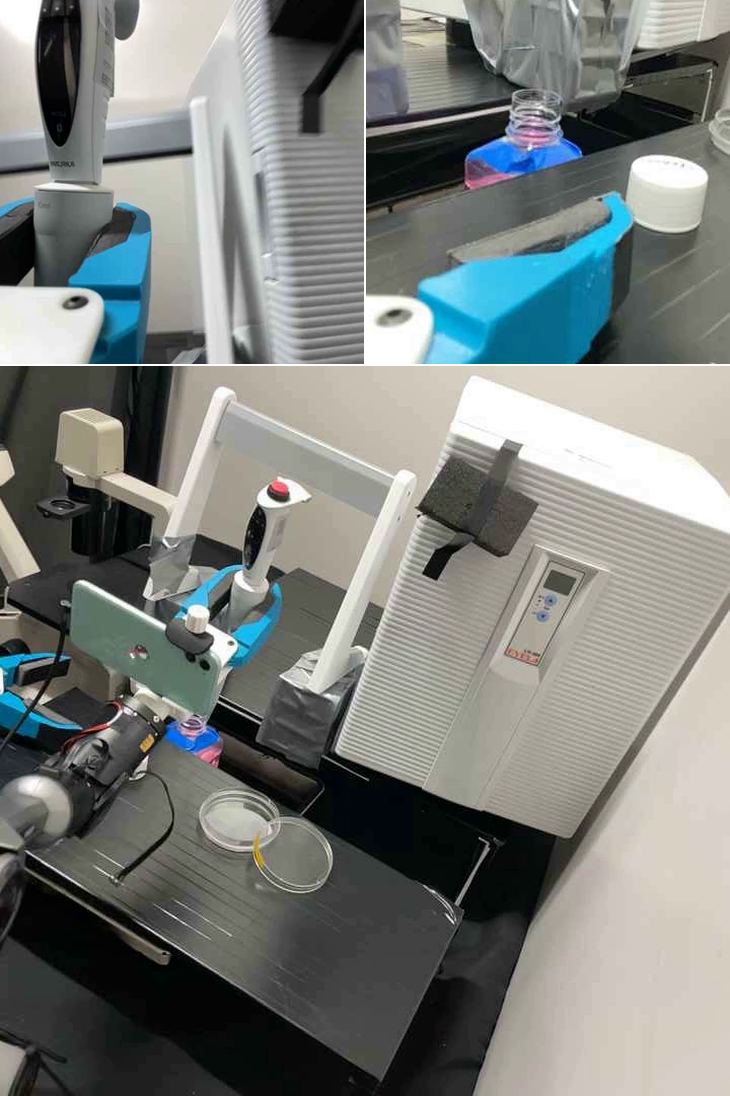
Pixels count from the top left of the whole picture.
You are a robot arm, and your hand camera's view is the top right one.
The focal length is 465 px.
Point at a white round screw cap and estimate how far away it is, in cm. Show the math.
Position in the image: (666, 191)
Edges: (626, 188), (704, 200)
Size in the image = sqrt((704 - 626)^2 + (200 - 188)^2) = 79 px
Real size: about 3.9 cm
Depth = focal length * real size / size in the image = 465 * 3.9 / 79 = 23.0 cm
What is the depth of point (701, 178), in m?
0.231
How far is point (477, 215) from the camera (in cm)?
23.2
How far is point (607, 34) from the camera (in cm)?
42.7
